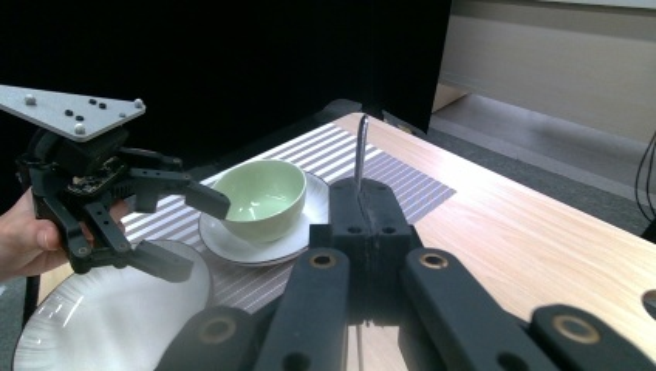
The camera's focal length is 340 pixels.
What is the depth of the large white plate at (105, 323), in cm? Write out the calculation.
True size ≈ 17.0 cm
Edges: (39, 306), (205, 306)
Apparent size = 205 - 39 = 166 px
Depth = focal length × true size / apparent size = 340 × 17.0 / 166 = 34.8 cm
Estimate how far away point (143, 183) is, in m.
0.272
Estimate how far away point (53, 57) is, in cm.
102.7
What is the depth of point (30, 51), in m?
0.990
